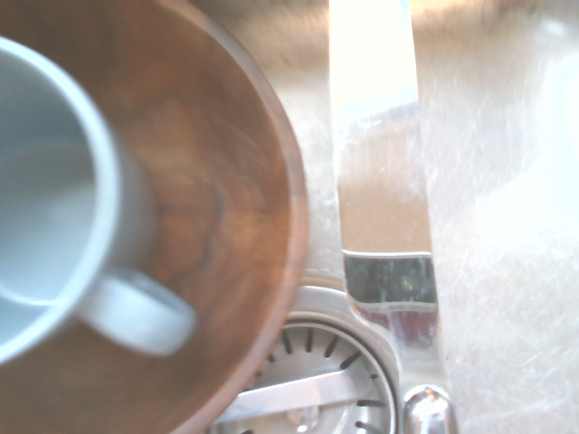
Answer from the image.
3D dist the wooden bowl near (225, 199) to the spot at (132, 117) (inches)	2.2
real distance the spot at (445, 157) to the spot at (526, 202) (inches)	1.7
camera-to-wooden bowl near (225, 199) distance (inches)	9.6
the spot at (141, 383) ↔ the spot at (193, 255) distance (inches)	2.3
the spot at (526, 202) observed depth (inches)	10.1
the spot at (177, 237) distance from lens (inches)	9.8
